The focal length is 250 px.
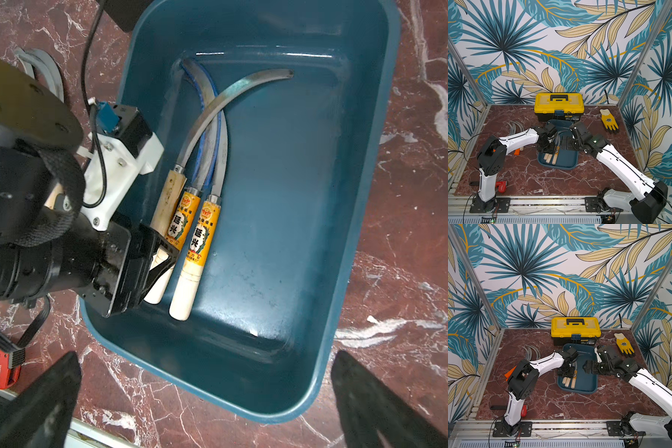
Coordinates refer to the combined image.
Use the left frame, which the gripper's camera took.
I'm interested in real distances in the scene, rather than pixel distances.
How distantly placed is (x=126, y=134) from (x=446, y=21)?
1.050 ft

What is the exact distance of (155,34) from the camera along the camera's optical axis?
274 millimetres

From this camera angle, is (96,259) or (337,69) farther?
(337,69)

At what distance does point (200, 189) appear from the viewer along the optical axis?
293 millimetres

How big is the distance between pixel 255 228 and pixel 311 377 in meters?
0.139

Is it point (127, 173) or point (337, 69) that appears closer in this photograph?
point (127, 173)

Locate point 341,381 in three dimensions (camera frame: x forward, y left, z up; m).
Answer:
(0.095, -0.042, -0.053)

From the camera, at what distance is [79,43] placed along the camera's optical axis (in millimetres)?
375

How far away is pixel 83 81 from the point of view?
0.297 meters

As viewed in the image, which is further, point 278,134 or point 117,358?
point 117,358

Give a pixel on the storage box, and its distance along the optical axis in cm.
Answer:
[285,232], 28.0 cm

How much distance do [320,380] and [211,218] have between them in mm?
167

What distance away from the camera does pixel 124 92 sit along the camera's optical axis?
26.3cm

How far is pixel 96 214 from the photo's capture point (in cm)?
18.3

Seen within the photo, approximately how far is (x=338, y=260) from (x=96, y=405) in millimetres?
358

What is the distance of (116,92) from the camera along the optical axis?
0.353 meters

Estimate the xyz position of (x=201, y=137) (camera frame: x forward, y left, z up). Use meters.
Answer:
(0.302, 0.028, 0.097)

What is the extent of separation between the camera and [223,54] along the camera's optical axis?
11.94 inches
